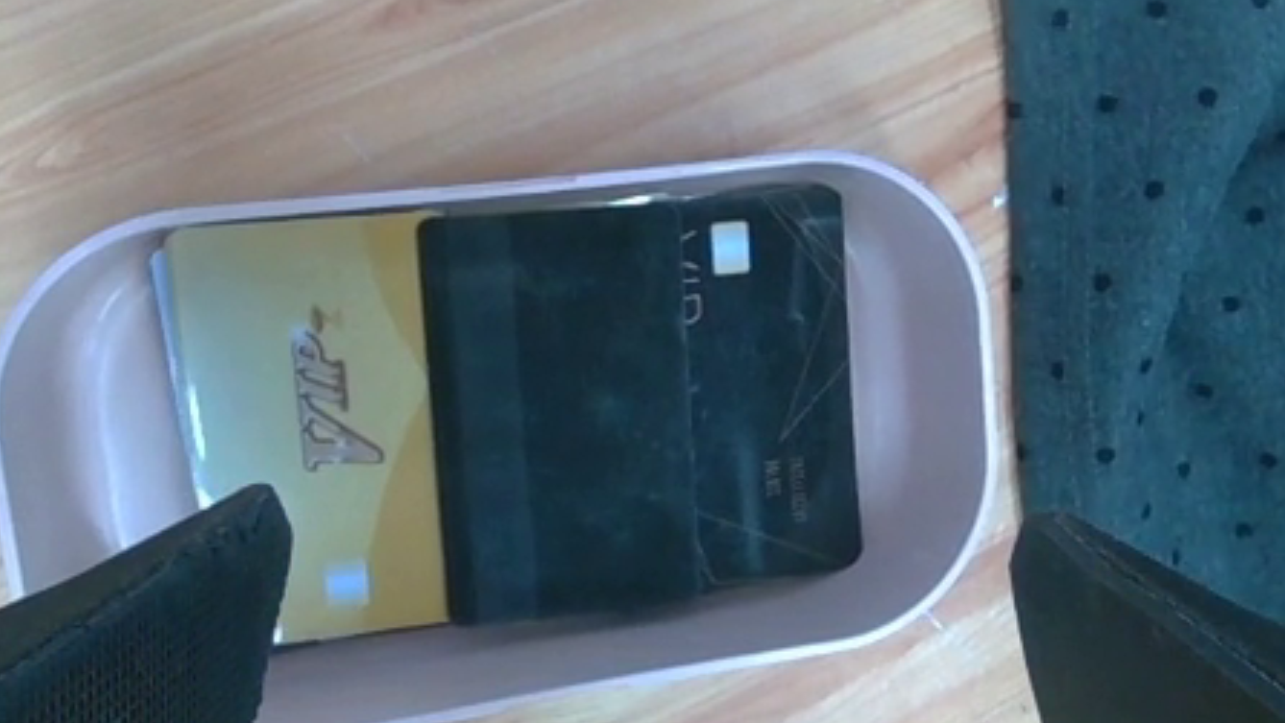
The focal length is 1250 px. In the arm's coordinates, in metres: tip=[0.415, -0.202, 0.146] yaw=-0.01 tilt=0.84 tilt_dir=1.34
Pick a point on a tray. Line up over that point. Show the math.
Tray: pixel (61, 436)
Where the gripper would land: (530, 413)
Offset right in the picture: about -0.093 m
Offset up in the picture: about -0.006 m
Picture right, in the arm's axes = (cos(yaw), sin(yaw)) = (cos(-0.01), sin(-0.01)) = (1.000, -0.010)
Picture up, in the arm's axes = (-sin(yaw), cos(yaw)) = (0.010, 1.000)
Move = offset right * picture right + offset up * picture up = -0.093 * (1.000, -0.010) + (-0.006) * (0.010, 1.000) = (-0.093, -0.005) m
Goal = tip + move = (0.415, -0.202) + (-0.093, -0.005) = (0.322, -0.207) m
Distance to move = sqrt((-0.093)^2 + (-0.005)^2) = 0.093 m
Lined up before the move (within 0.02 m)? 0.093 >= 0.02, so no
